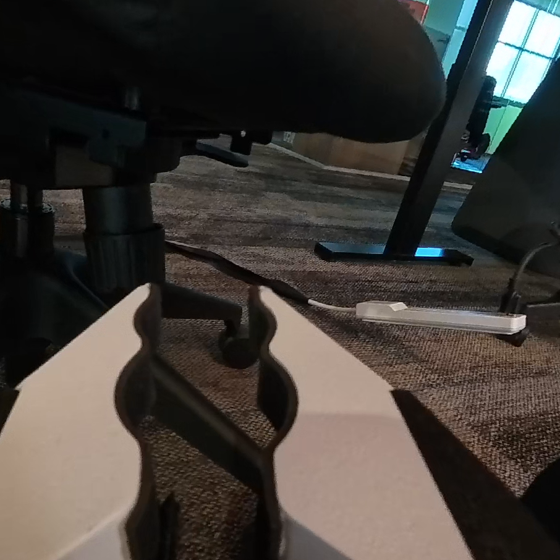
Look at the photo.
Which is nearer in depth, the white power strip at pixel (x=441, y=317) or the spot at (x=42, y=169)? Answer: the spot at (x=42, y=169)
Which is the far one, the spot at (x=405, y=90) or the spot at (x=152, y=62)? Answer: the spot at (x=405, y=90)
Given the spot at (x=394, y=211) and the spot at (x=102, y=218), return the one farther from the camera. Answer: the spot at (x=394, y=211)
the depth at the spot at (x=458, y=128), in metres? Answer: 1.430 metres
What's the 3D distance the spot at (x=102, y=218) to the white power strip at pixel (x=441, y=317), in metres? Answer: 0.620 metres
